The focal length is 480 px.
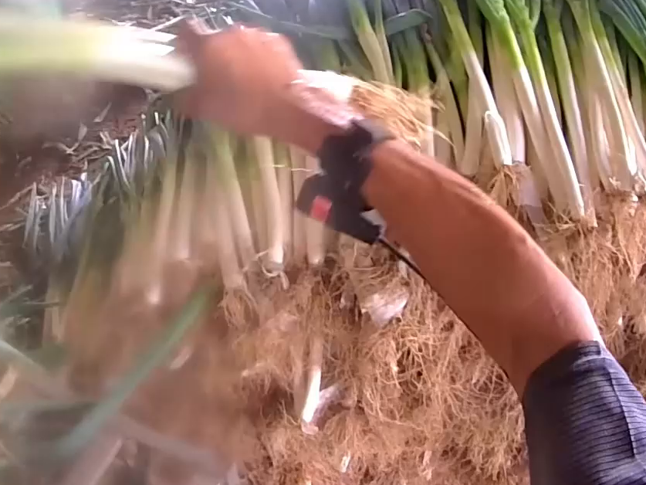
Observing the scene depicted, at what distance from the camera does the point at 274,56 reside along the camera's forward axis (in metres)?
0.346

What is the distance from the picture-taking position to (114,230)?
1017 millimetres

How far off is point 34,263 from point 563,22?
1366 millimetres

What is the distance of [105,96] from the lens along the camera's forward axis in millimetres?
1708

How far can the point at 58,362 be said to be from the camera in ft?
2.809

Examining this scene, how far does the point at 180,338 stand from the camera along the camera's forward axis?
72.2 centimetres

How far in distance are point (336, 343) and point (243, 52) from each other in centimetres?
46.2

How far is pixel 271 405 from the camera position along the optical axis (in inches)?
29.01

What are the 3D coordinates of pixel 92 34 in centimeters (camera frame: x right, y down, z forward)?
(-17.9, -17.3, 32.9)

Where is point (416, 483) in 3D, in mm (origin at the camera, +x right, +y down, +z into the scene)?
(205, 434, 797)

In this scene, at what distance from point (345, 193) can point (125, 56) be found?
0.674ft

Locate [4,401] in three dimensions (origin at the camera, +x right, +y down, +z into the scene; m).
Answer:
(-0.467, 0.258, 0.579)

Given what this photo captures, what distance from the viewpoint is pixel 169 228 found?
83.1 centimetres

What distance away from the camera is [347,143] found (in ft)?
1.029

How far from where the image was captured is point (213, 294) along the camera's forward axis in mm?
711
